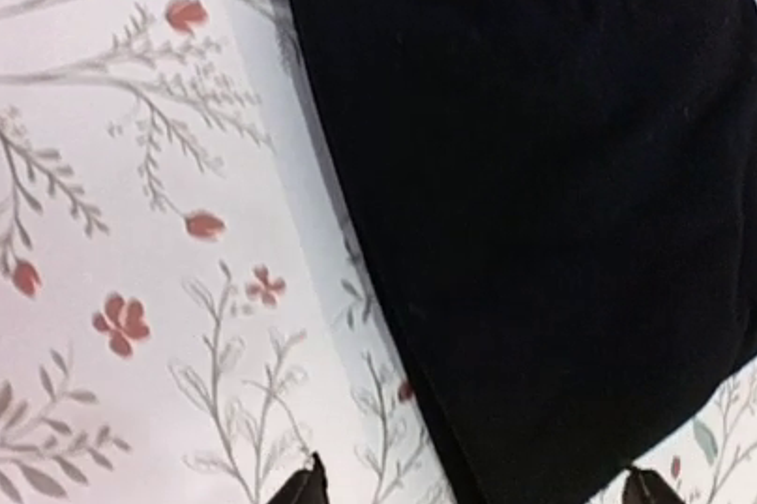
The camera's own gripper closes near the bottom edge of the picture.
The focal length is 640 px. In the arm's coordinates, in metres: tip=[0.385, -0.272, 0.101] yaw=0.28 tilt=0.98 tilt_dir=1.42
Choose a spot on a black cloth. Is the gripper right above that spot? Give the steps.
Black cloth: pixel (594, 223)
Spot straight below the gripper: (300, 467)
Gap right in the image ≈ 0.109 m
Gap up in the image ≈ 0.094 m
Image right, in the arm's axes = (cos(yaw), sin(yaw)) = (cos(0.28), sin(0.28)) = (0.961, 0.276)
Image up, in the arm's axes = (-sin(yaw), cos(yaw)) = (-0.276, 0.961)
Move = gap right × image right + gap up × image up = 0.109 × (0.961, 0.276) + 0.094 × (-0.276, 0.961) = (0.079, 0.120) m
New position = tip + move = (0.385, -0.272) + (0.079, 0.120) = (0.464, -0.152) m
Length of the move = √(0.079² + 0.120²) = 0.144 m
Lined up (within 0.02 m)? 0.144 ≥ 0.02, so no
